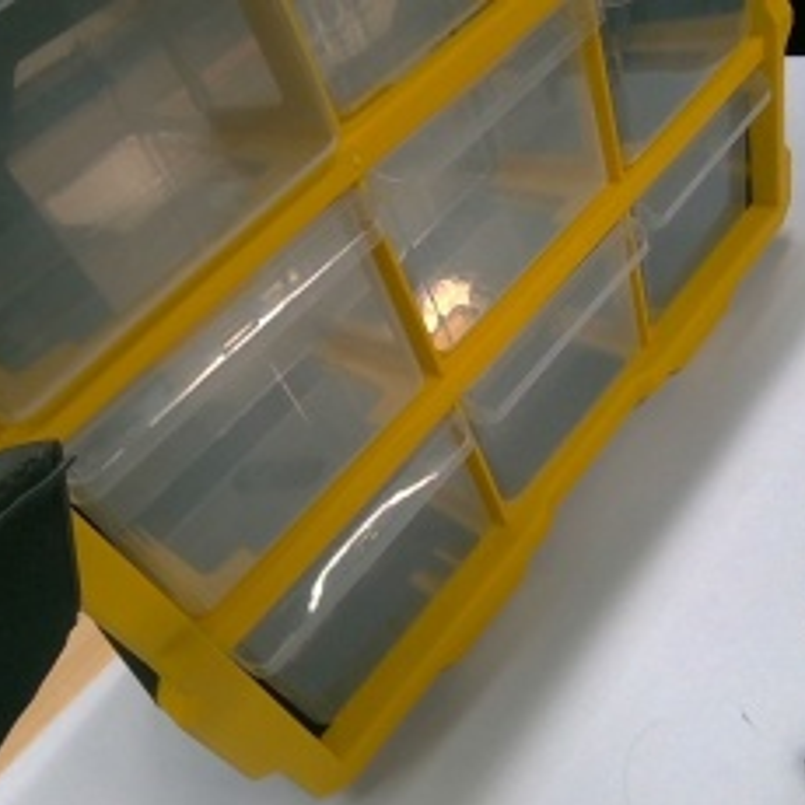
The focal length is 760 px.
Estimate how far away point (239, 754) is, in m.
0.249
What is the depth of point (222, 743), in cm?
24.1
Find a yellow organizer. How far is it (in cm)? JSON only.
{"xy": [309, 250], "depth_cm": 21.0}
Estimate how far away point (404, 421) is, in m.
0.266
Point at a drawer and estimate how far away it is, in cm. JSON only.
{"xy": [218, 446], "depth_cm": 21.7}
